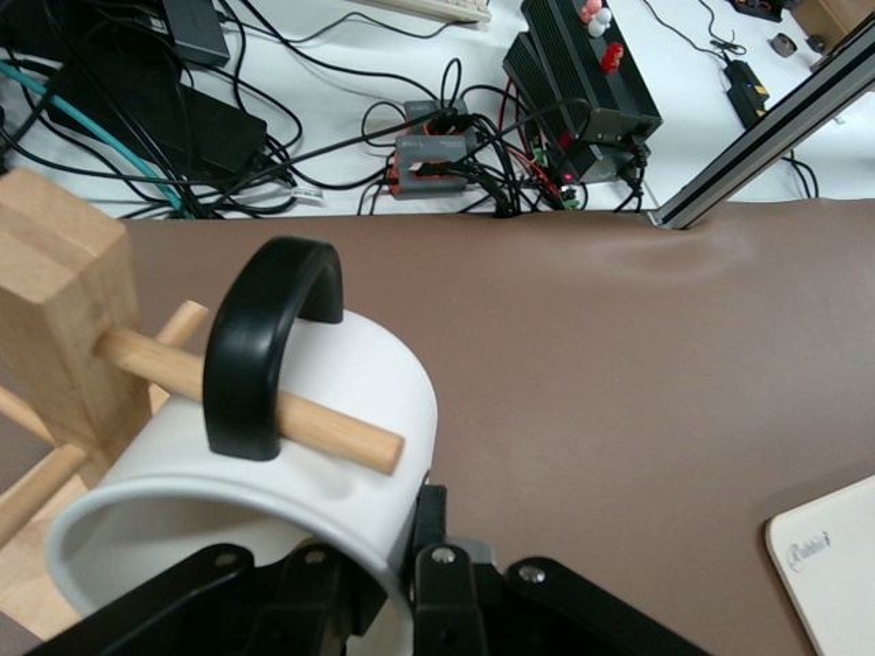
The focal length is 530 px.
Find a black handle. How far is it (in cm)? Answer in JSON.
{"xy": [290, 280], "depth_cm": 12.5}
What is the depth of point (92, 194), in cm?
47.4
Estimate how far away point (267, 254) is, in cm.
13.0
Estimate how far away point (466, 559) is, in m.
0.118
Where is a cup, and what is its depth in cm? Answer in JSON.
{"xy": [104, 533], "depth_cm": 14.2}
